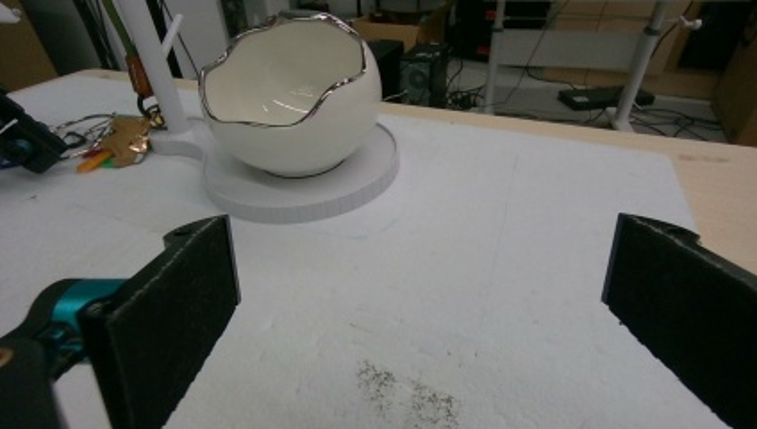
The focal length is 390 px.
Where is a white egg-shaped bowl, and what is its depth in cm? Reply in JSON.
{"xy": [290, 86], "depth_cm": 32.0}
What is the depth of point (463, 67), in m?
2.520
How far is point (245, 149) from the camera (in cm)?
26.5
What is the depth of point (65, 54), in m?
1.814
